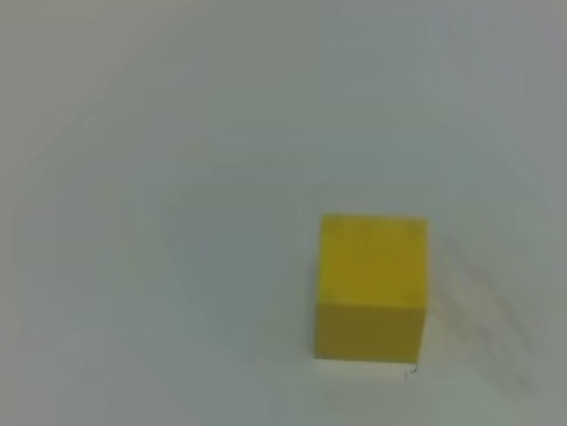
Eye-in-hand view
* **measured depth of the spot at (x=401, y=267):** 14 inches
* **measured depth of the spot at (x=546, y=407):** 14 inches
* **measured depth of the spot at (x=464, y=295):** 16 inches
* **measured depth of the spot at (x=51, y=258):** 16 inches
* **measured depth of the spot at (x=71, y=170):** 17 inches
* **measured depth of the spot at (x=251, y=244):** 16 inches
